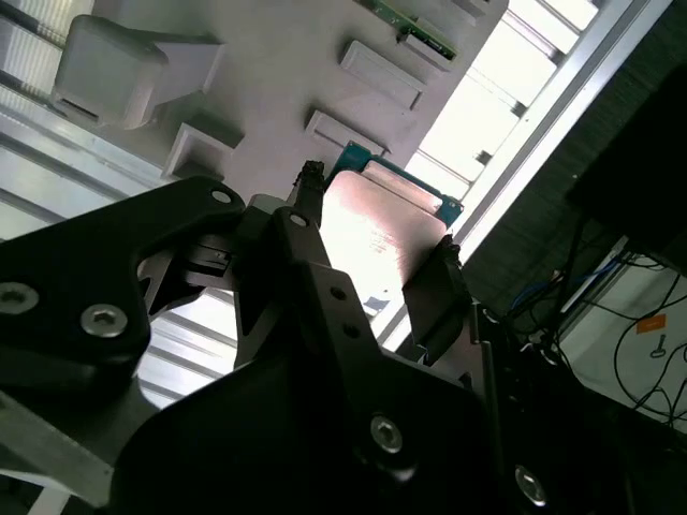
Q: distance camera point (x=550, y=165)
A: ~118.4 cm
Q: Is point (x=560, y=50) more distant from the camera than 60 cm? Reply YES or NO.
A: NO
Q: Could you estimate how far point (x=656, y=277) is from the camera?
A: ~120.2 cm
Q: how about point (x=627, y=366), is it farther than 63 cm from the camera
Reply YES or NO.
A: YES
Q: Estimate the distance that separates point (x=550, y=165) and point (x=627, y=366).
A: ~71.9 cm
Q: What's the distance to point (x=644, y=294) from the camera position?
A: ~122.7 cm
